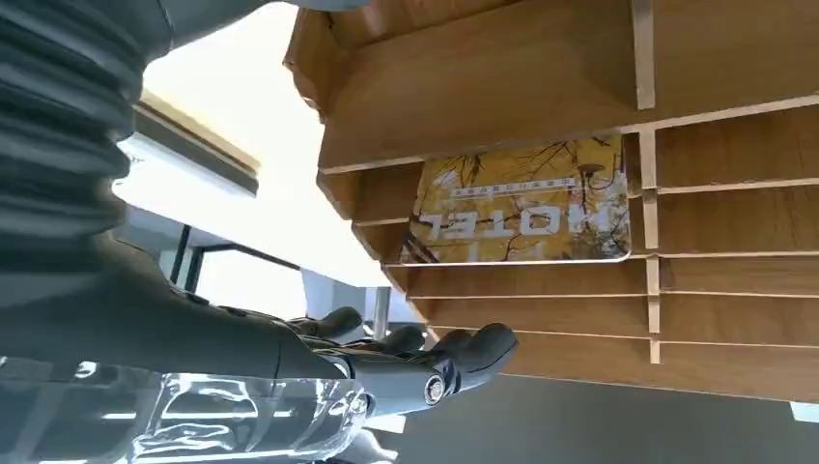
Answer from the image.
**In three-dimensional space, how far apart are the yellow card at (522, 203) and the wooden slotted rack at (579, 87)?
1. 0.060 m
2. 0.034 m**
2

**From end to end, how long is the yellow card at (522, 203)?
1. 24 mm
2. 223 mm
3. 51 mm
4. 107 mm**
3

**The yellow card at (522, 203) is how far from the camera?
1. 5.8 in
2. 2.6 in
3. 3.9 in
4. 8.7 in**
3

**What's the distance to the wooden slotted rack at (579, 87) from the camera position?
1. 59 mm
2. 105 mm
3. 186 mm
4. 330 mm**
2

